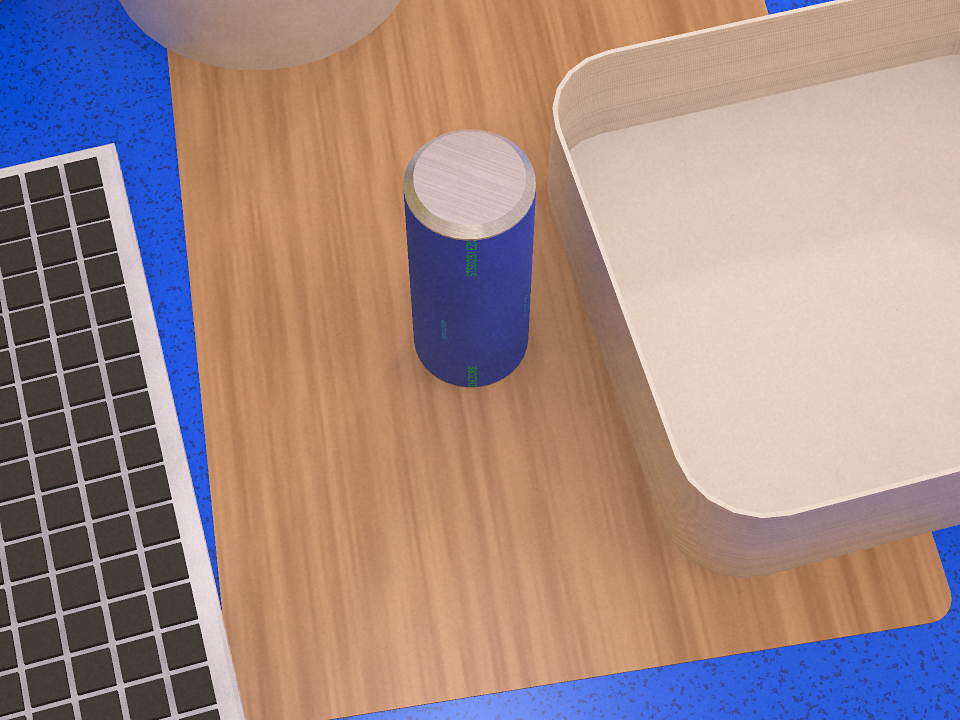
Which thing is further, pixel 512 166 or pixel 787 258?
pixel 787 258

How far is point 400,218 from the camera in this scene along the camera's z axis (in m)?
0.828

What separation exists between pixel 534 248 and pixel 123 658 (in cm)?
27.3

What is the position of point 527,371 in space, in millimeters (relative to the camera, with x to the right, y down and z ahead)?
(22, 5, 788)

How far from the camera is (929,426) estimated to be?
2.529 ft

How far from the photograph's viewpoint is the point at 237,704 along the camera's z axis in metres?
0.699

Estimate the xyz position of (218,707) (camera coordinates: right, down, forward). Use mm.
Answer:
(-107, 142, 698)

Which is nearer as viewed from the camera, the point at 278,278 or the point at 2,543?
the point at 2,543

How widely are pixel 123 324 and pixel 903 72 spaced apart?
1.343 ft

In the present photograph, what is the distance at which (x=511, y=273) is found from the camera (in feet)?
2.306

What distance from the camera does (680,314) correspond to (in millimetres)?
799

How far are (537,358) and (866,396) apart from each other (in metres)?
0.151

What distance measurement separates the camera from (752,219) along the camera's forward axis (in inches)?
32.44

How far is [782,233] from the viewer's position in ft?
2.691

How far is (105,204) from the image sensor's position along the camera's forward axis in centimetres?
81.2

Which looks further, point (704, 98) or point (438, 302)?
point (704, 98)

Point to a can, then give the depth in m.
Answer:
(470,255), 0.679 m

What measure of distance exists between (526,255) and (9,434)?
24.5 cm
